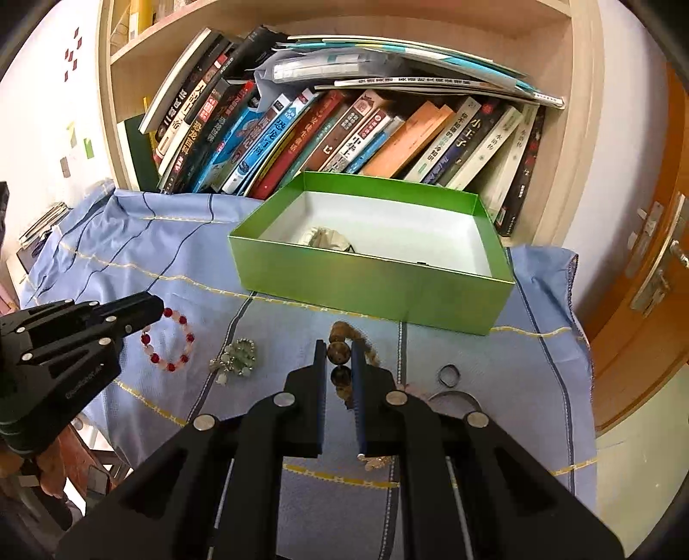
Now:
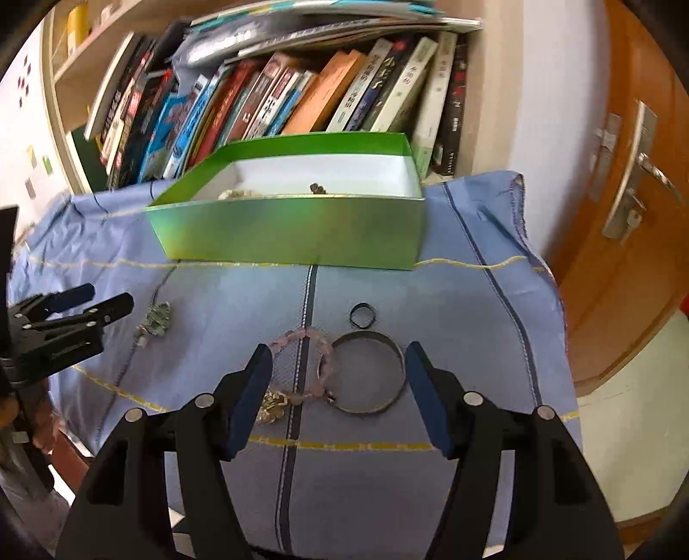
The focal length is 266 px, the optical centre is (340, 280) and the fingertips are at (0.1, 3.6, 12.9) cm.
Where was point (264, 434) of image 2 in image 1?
[368, 478]
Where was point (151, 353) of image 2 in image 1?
[233, 393]
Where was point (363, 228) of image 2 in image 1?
[451, 297]
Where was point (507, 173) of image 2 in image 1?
[567, 252]
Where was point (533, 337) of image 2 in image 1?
[572, 398]
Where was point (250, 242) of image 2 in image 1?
[339, 290]
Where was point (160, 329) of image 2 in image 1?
[245, 369]
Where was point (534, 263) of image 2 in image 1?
[576, 334]
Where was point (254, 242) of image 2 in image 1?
[343, 291]
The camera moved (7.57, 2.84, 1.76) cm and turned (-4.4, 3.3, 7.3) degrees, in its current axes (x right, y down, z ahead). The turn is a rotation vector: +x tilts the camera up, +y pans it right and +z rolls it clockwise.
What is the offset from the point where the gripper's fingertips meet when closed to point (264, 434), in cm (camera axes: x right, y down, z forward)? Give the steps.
In image 1: (368, 478)
Lens distortion: too large to triangulate
Depth ≈ 14.1 cm
Right of the camera ≈ -4.7 cm
Down from the camera ≈ 9.6 cm
Offset = (right, down, depth) − fingertips = (-4.7, 9.6, 14.1) − (0.1, 3.6, 12.9) = (-4.8, 6.0, 1.2) cm
If I closed now, would that point be between the fingertips? no
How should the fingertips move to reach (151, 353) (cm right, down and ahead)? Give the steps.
In image 1: (233, 393)
Lens distortion: too large to triangulate
Depth ≈ 18.3 cm
Right of the camera ≈ -16.5 cm
Down from the camera ≈ 6.4 cm
Offset = (right, down, depth) − fingertips = (-16.5, 6.4, 18.3) − (0.1, 3.6, 12.9) = (-16.6, 2.8, 5.4) cm
If I closed now, would that point be between the fingertips? no
